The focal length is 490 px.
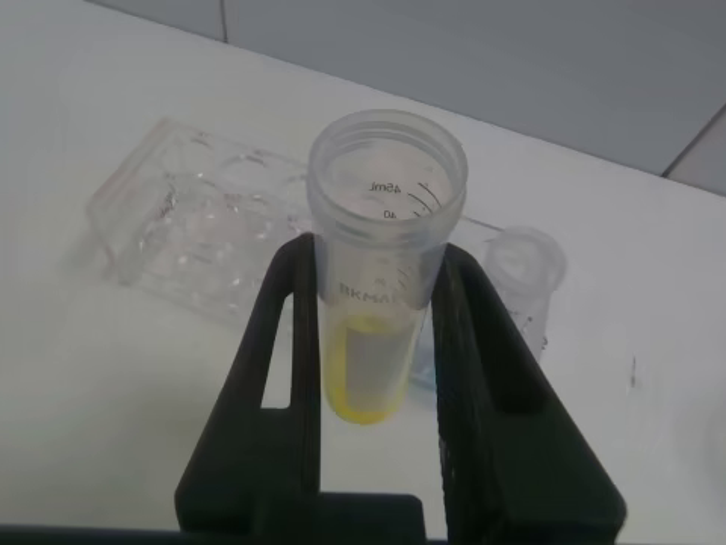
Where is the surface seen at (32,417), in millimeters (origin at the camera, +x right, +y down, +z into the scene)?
(-180, 79, 254)

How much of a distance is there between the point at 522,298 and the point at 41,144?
1.211 feet

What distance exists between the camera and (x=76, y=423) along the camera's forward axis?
25.5 cm

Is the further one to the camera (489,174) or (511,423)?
(489,174)

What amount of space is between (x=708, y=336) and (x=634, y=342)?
5.4 cm

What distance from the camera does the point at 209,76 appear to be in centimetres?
42.6

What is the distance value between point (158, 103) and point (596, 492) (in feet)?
1.395

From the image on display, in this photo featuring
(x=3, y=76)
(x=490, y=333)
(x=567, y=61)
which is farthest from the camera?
(x=3, y=76)

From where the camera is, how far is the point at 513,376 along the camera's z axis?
87mm

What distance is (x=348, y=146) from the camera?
0.360 ft

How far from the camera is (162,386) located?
0.272 meters

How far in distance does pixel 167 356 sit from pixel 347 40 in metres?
0.291

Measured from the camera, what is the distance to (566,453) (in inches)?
2.91

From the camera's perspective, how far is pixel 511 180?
395 mm

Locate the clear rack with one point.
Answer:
[207,220]

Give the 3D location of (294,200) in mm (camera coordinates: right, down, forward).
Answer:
(-50, -52, 354)

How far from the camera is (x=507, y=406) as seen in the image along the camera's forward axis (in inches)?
3.27

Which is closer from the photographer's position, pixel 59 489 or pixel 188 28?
pixel 59 489

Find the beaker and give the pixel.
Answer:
(527, 280)
